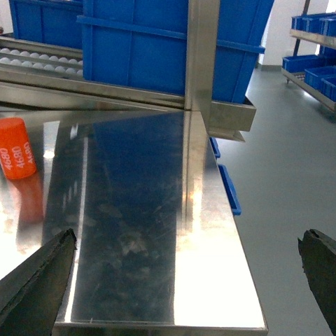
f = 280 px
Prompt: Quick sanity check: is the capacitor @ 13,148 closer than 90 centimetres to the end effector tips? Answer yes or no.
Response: yes

